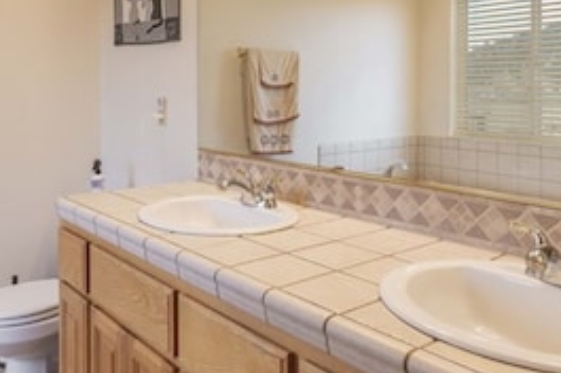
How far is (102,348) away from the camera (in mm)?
1670

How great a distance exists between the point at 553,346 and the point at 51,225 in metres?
2.41

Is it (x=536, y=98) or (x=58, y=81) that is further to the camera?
(x=58, y=81)

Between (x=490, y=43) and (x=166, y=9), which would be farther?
(x=166, y=9)

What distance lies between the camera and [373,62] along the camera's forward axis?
1.58 m

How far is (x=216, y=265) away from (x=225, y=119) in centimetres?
97

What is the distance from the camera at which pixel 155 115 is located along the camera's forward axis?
242 centimetres

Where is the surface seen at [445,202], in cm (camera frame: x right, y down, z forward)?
(40, 3, 137)

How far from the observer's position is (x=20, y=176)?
268cm

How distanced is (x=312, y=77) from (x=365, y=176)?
40 cm

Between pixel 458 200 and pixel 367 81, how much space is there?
1.50 ft

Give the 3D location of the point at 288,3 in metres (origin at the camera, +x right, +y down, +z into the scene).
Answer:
(0.03, -0.63, 1.81)

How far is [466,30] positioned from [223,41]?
983 mm

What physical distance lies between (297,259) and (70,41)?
204 centimetres

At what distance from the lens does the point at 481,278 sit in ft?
3.74

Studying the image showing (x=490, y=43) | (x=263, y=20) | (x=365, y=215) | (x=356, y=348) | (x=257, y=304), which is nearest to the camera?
(x=356, y=348)

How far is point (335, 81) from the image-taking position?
1.71 m

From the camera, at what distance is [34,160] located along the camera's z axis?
2713 millimetres

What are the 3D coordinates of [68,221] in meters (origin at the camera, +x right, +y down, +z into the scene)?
(-0.68, 0.10, 1.80)

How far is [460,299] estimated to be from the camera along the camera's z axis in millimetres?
1152

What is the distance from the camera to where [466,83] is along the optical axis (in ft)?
4.42

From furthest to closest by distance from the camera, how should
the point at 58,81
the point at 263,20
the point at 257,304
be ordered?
the point at 58,81 → the point at 263,20 → the point at 257,304

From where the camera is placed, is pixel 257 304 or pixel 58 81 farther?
pixel 58 81
